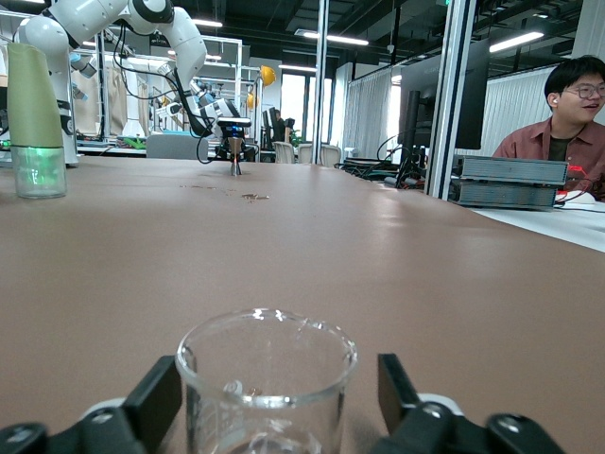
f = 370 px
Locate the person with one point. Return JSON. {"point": [568, 123]}
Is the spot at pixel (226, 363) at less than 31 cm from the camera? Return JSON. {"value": true}
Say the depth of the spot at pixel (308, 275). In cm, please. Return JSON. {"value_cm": 33.8}
